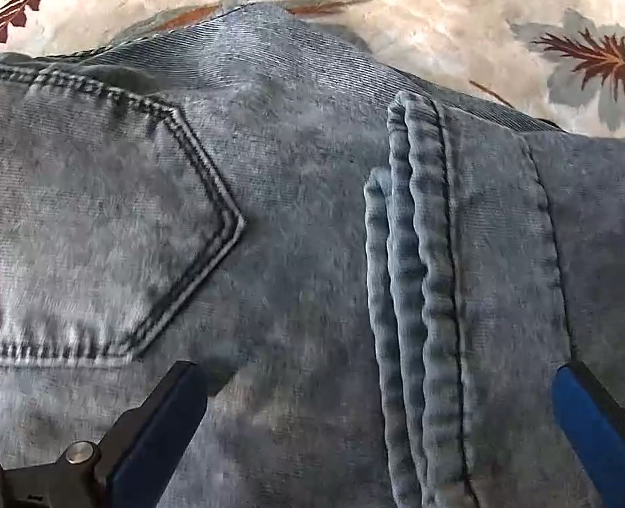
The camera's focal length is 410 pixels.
Input: The faded grey-blue denim pants located at (x=219, y=257) are how far from the camera? Reply in plain English.
Output: The estimated depth of the faded grey-blue denim pants located at (x=219, y=257) from the camera is 130 millimetres.
Input: How far away does the point at (x=192, y=313) sit from the point where this was shot? Reply in plain English.
Output: The point at (x=192, y=313) lies at roughly 122 millimetres from the camera.
Input: How do the point at (x=114, y=281) and the point at (x=467, y=216) compare, which is closer to the camera? Reply in plain English.
Output: Of the point at (x=467, y=216) and the point at (x=114, y=281), the one nearer the lens is the point at (x=114, y=281).
Input: Estimate the distance from the camera to the point at (x=253, y=476). Reply in plain English.
Output: The point at (x=253, y=476) is at a depth of 108 millimetres.
Input: distance from camera to the point at (x=210, y=261)? Reply in plain English.
Output: The z-distance from the camera to the point at (x=210, y=261) is 129 millimetres.
Input: Which is closer: the point at (x=449, y=486), the point at (x=617, y=485)? Reply in plain English.
Output: Of the two, the point at (x=449, y=486) and the point at (x=617, y=485), the one nearest the camera is the point at (x=617, y=485).
Input: Please give distance of the point at (x=449, y=486) from the faded grey-blue denim pants located at (x=219, y=257). Reply in plain English.
Output: distance from the point at (x=449, y=486) to the faded grey-blue denim pants located at (x=219, y=257) is roughly 103 millimetres
